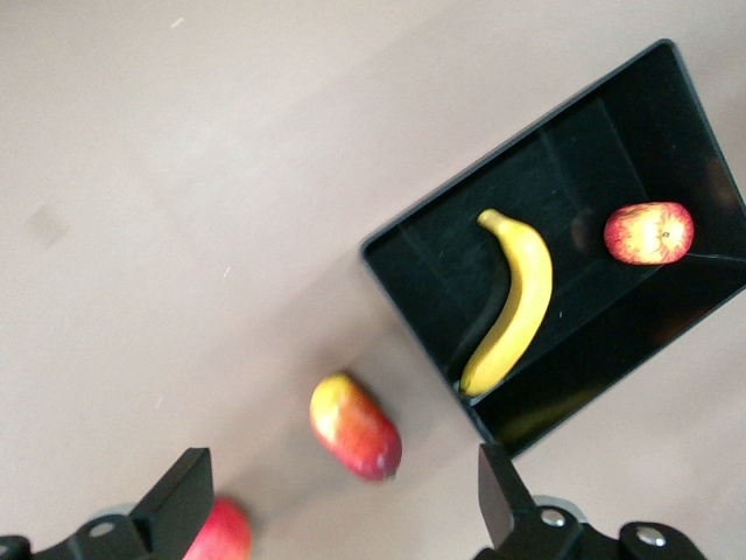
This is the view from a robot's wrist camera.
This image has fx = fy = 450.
Based on this wrist cam shot, is the banana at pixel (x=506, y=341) left of where the TCP is now?
Answer:
No
if the hand moves 20 inches straight ahead, does it still fall short of the apple at pixel (x=648, y=232)
Answer:
No
how much sideways and how much vertical for the gripper to target the apple at pixel (x=648, y=232)
(in inches) Use signs: + is right and down.
Answer:
[11, -3]
